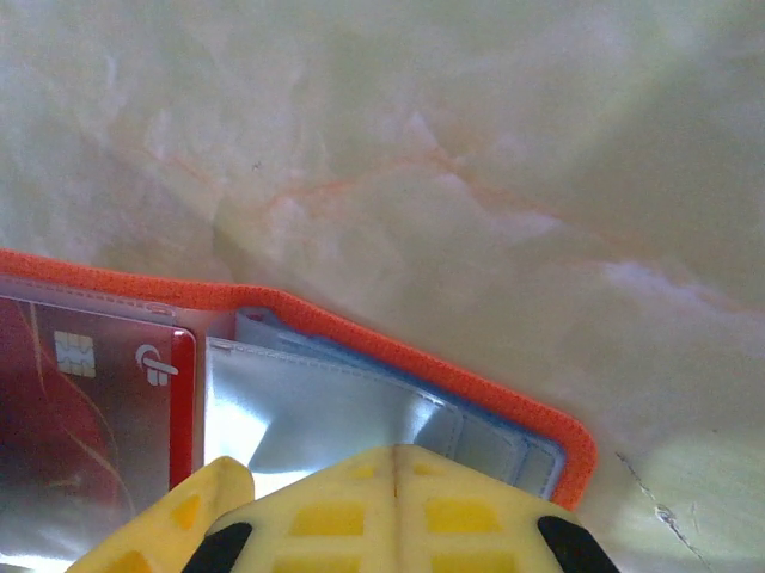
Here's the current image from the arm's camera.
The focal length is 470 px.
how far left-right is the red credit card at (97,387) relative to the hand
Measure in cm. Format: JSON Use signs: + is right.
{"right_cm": -6.9}
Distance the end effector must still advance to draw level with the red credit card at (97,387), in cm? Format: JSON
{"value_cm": 1.9}
